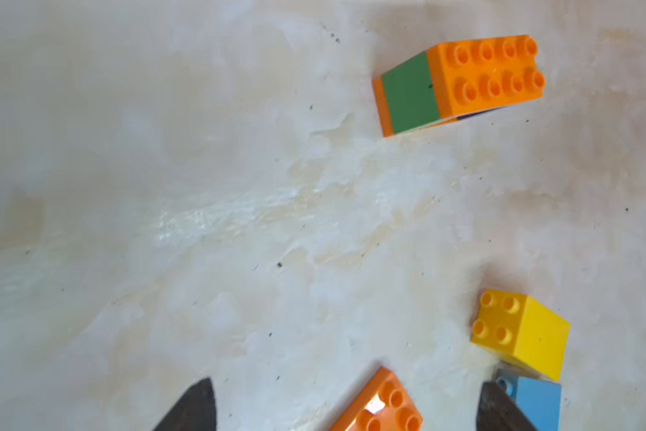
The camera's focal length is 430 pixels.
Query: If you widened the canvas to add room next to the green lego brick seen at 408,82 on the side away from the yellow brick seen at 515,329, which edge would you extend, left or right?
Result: left
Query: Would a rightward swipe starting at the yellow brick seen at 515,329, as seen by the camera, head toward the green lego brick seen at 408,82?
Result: no
